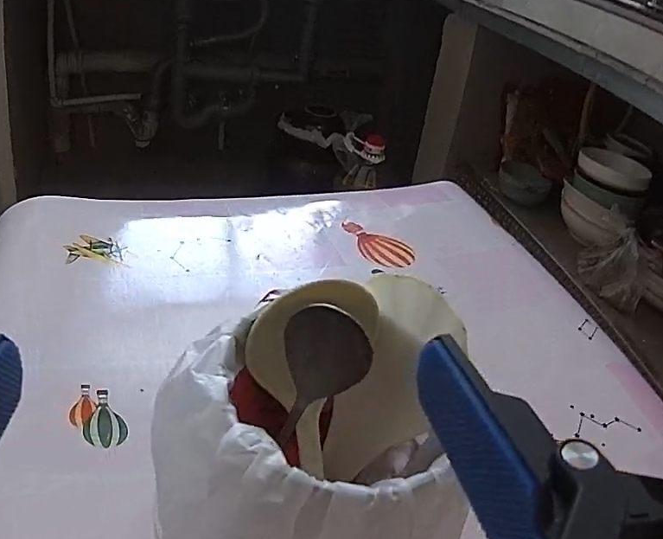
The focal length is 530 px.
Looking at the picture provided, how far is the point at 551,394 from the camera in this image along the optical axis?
433mm

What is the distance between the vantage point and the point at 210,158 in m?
1.629

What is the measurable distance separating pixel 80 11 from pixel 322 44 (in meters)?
0.728

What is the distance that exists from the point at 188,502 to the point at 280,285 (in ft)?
1.091

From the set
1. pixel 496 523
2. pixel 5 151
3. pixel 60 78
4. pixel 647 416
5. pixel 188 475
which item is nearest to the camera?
pixel 496 523

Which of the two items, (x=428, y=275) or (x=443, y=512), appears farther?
(x=428, y=275)

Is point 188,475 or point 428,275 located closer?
point 188,475

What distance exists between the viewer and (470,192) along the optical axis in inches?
42.75

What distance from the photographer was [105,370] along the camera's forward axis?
0.359 m

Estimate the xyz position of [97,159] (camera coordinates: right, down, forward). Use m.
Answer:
(-0.730, -0.340, 1.529)

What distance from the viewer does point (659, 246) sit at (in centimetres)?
70.5

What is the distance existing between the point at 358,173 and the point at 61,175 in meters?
0.894

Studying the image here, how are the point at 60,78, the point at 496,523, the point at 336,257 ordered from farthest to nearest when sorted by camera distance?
1. the point at 60,78
2. the point at 336,257
3. the point at 496,523

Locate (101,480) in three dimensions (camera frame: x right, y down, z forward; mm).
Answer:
(-134, 135, 290)

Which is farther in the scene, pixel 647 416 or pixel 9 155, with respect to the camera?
pixel 9 155

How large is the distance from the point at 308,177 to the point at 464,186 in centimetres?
41.3

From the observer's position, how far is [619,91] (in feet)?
2.060

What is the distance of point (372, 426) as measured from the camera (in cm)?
21.1

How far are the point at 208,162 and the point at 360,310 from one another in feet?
4.981

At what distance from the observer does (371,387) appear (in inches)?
8.12

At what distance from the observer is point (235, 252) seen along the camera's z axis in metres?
0.514

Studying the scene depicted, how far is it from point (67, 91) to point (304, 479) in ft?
5.237

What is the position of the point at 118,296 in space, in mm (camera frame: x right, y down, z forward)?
(-178, 25, 426)
